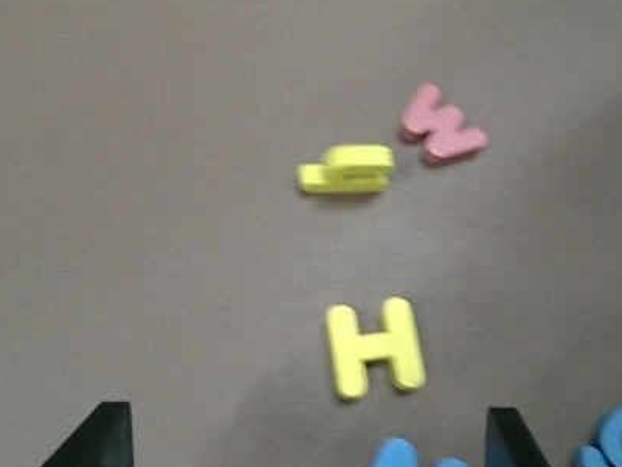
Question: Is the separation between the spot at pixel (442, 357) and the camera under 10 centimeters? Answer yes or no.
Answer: no

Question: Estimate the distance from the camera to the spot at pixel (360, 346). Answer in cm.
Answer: 21.0 centimeters

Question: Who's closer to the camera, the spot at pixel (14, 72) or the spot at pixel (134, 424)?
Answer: the spot at pixel (134, 424)

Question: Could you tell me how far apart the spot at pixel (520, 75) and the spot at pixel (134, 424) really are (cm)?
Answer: 21.3 centimeters

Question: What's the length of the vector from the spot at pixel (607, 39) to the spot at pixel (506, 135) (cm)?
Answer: 8.0 centimeters

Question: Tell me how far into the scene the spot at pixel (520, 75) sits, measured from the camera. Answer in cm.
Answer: 26.5 centimeters

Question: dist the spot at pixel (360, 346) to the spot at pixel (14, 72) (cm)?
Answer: 18.0 centimeters

